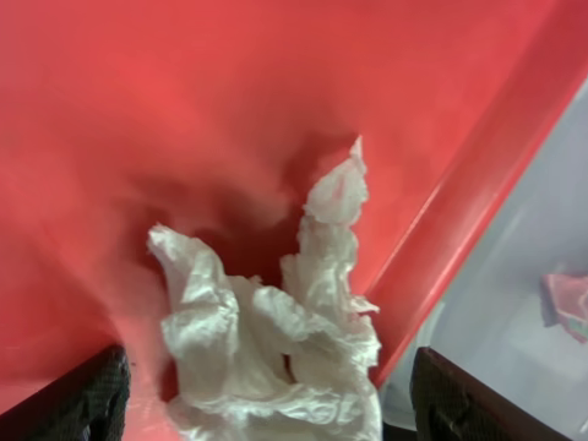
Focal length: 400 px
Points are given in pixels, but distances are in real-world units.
Please determine how far apart pixel 455,407 and pixel 79,311 are.
3.1 inches

I'm wondering how far pixel 157,120 is from pixel 261,273.
1.9 inches

Which is nearer to us in this shot, pixel 261,273 or pixel 455,407?
pixel 455,407

Say whether pixel 157,120 sits closer to the lens than pixel 482,245 does. (yes/no)
yes

distance pixel 311,194 and pixel 482,245
3.5 inches

I'd like the distance from the camera to pixel 79,311.
3.3 inches

What's the depth of pixel 311,194 in this frame?
4.0 inches

